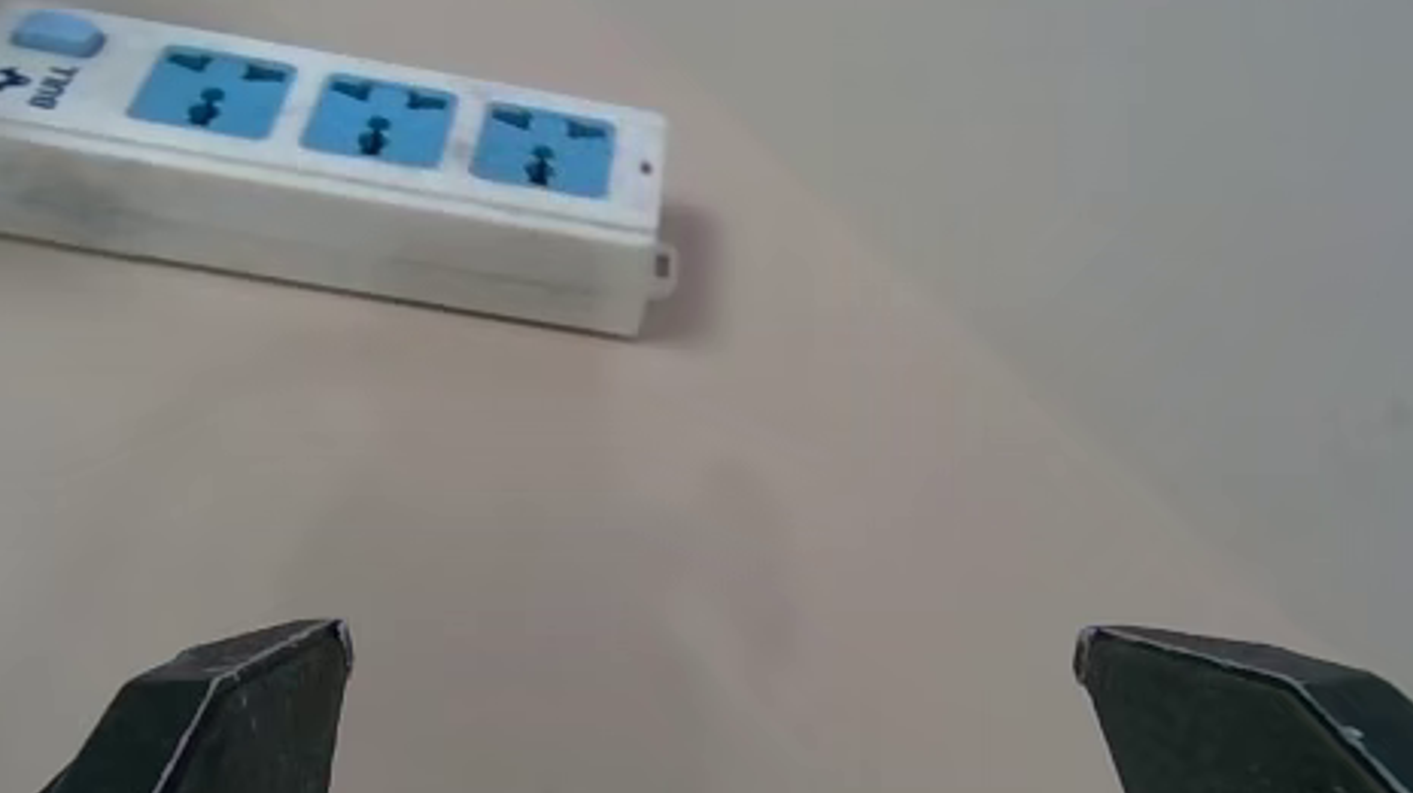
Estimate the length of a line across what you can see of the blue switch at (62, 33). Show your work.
Real size ≈ 2.2 cm
Edge pixels: (19, 24), (105, 42)
Size in the image = √((105 - 19)² + (42 - 24)²) = 88 px
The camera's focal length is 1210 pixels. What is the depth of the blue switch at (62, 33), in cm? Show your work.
Depth = focal length · real size / size in the image = 1210 · 2.2 / 88 = 30.2 cm
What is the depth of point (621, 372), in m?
0.31
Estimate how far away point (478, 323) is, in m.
0.31
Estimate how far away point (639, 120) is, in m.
0.33
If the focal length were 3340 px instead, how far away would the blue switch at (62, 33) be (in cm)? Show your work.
Depth = focal length · real size / size in the image = 3340 · 2.2 / 88 = 83.5 cm
